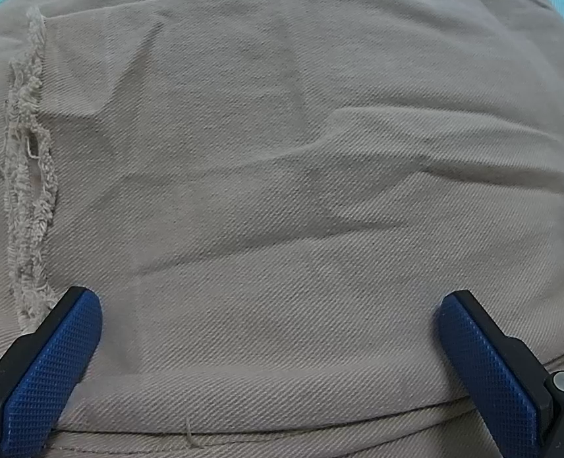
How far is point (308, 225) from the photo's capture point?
0.11m

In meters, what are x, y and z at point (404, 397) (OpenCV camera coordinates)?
(0.032, 0.045, 0.098)

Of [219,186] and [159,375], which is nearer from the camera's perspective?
[159,375]

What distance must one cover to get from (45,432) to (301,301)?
7.2 cm

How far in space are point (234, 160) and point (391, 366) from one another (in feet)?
0.24

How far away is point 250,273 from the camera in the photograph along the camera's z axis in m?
0.11

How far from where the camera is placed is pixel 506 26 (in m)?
0.17

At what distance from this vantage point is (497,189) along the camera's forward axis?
12.6 cm

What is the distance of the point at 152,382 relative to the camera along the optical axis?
0.09 metres

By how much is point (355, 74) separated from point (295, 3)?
1.52 inches

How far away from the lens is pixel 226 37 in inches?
5.17

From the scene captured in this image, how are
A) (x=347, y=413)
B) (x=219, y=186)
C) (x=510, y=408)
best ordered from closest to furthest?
(x=510, y=408)
(x=347, y=413)
(x=219, y=186)

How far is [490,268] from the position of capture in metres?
0.12

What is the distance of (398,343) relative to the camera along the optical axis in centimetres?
10.5

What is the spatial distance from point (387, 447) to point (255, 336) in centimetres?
4.8

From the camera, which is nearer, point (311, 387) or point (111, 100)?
point (311, 387)

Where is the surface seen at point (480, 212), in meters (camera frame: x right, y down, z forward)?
(0.065, -0.004, 0.121)

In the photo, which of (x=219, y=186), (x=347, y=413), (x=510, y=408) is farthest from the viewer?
(x=219, y=186)

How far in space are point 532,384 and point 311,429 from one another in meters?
0.05

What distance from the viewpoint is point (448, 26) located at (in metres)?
0.15

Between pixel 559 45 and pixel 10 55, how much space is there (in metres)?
0.29

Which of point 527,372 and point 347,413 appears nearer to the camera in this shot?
point 527,372

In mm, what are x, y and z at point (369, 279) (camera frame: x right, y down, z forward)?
(24, 14, 111)
